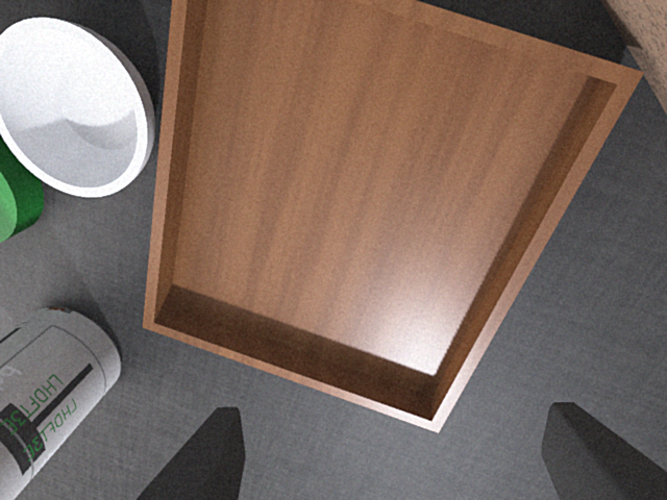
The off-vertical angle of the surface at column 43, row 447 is 0 degrees.
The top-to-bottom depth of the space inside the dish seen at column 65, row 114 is 2.3 cm.
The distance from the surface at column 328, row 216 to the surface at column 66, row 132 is 13.5 cm.
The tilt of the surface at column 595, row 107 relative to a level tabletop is 90 degrees.
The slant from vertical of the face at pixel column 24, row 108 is 26 degrees.
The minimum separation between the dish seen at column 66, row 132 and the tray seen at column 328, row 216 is 0.5 cm.
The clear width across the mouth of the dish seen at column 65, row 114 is 6.6 cm.
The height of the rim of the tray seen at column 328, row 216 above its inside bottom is 1.8 cm.
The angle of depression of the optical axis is 61 degrees.
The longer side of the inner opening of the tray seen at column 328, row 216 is 17.3 cm.
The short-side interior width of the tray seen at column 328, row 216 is 15.4 cm.
